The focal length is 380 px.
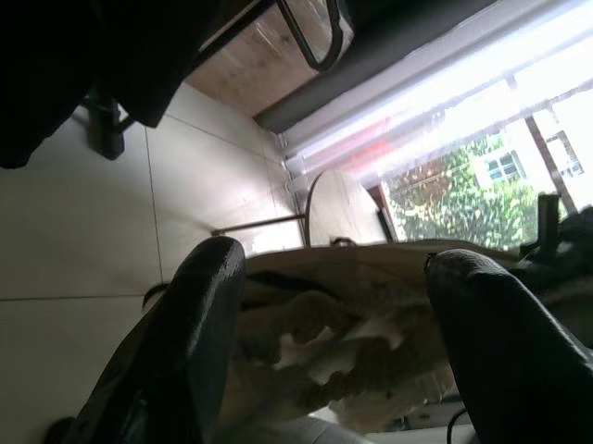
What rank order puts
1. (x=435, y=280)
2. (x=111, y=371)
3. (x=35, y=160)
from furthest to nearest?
(x=35, y=160) → (x=435, y=280) → (x=111, y=371)

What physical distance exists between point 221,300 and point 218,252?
0.59 inches

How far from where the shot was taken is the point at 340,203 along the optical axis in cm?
91.0

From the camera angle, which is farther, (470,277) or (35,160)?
(35,160)

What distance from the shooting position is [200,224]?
44.65 inches

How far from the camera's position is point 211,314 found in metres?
0.071

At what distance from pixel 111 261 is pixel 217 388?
2.986 feet

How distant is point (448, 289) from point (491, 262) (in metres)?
0.014

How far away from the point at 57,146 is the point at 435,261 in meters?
0.992

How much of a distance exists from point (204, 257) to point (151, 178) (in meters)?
1.034

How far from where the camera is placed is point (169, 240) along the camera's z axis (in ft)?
3.312

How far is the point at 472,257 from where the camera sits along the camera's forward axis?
0.299 feet

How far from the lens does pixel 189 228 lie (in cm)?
108.6

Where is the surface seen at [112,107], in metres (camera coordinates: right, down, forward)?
(-0.459, -0.280, 0.920)

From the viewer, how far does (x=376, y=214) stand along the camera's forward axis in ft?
3.556

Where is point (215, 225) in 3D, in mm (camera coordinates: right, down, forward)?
(-268, 9, 1188)

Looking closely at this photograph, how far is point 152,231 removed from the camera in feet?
3.211

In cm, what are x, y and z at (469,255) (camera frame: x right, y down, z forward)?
(4.1, 0.8, 9.3)

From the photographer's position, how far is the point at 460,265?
86mm

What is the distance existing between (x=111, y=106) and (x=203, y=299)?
1.001 meters

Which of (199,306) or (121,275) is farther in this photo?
(121,275)

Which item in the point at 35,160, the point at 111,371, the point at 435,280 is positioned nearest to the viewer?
the point at 111,371

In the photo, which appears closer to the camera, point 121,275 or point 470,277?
point 470,277
